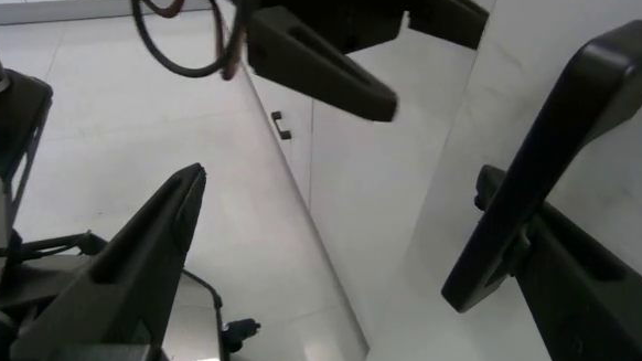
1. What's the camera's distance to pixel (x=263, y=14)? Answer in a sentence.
The distance from the camera to pixel (x=263, y=14) is 13 cm.
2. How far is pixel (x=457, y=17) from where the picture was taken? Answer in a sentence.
The distance from the camera to pixel (x=457, y=17) is 19 cm.
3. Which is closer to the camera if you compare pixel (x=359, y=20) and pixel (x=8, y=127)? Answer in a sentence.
Out of pixel (x=359, y=20) and pixel (x=8, y=127), closest to the camera is pixel (x=359, y=20).
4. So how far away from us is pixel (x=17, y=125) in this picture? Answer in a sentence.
The depth of pixel (x=17, y=125) is 41 cm.
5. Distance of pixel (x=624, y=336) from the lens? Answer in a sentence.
The distance between the lens and pixel (x=624, y=336) is 6 cm.
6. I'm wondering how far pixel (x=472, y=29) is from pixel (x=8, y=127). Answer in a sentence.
The real-world distance between pixel (x=8, y=127) and pixel (x=472, y=29) is approximately 49 cm.
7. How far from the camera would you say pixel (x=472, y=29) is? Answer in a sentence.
The camera is separated from pixel (x=472, y=29) by 19 cm.
